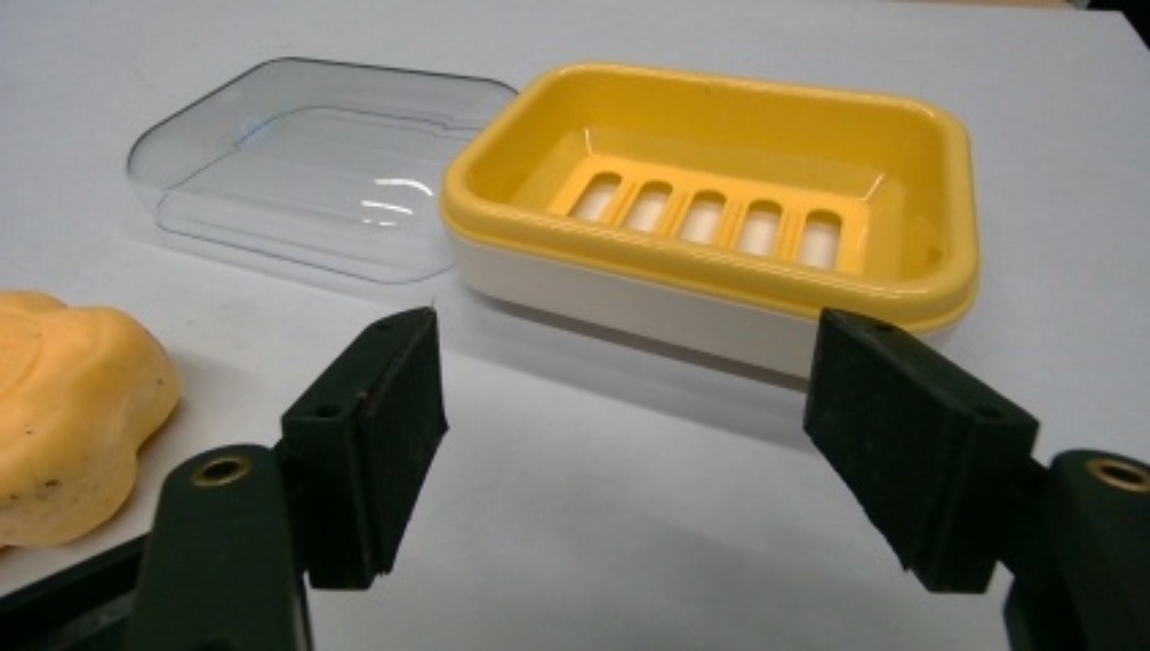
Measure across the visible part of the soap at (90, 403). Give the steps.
Real span: about 4.8 cm
Edges: (90, 307), (90, 530)
Span in the image = 530 - 307 = 223 px
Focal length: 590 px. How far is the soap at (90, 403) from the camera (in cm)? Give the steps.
Distance = focal length * real span / span in the image = 590 * 4.8 / 223 = 12.7 cm
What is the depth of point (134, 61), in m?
0.318
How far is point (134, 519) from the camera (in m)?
0.132
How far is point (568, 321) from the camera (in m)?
0.167
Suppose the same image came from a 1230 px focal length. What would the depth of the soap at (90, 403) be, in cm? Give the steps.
Distance = focal length * real span / span in the image = 1230 * 4.8 / 223 = 26.5 cm
